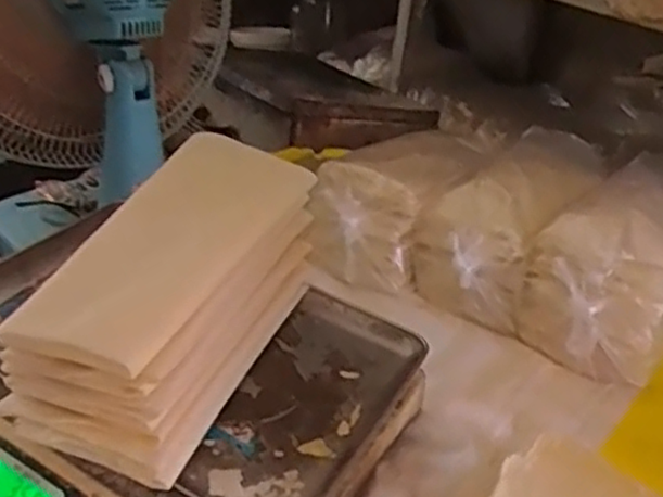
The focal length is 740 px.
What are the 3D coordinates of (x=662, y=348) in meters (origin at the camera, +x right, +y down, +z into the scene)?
(0.326, 0.098, 0.739)

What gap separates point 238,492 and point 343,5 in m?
1.247

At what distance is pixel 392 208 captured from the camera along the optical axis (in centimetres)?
79.5

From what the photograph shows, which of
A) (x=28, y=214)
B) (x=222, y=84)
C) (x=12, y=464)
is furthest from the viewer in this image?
(x=222, y=84)

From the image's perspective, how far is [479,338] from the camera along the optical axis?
77.5 centimetres

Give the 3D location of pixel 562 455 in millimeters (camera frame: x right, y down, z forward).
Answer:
(194, 173, 635)

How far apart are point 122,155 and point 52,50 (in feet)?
0.467

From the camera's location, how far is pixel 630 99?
1269mm

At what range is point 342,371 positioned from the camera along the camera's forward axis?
588 millimetres

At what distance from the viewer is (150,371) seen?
0.436 metres

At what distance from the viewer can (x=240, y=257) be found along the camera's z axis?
0.519 meters

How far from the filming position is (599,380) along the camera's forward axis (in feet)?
2.394

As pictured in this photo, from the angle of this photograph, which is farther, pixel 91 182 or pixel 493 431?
pixel 91 182

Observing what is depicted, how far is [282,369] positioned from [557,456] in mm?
247

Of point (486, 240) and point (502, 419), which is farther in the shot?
point (486, 240)

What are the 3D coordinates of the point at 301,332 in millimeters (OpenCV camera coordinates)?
(-25, 69, 621)

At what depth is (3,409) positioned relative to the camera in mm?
481

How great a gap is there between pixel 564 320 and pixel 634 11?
363 millimetres

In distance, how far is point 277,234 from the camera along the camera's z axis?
1.896 ft

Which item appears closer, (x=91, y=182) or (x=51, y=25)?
(x=51, y=25)

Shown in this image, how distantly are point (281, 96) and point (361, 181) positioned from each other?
0.786 ft

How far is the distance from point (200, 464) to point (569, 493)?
299 millimetres

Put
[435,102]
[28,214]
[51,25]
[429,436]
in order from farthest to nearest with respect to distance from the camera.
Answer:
[435,102], [28,214], [51,25], [429,436]
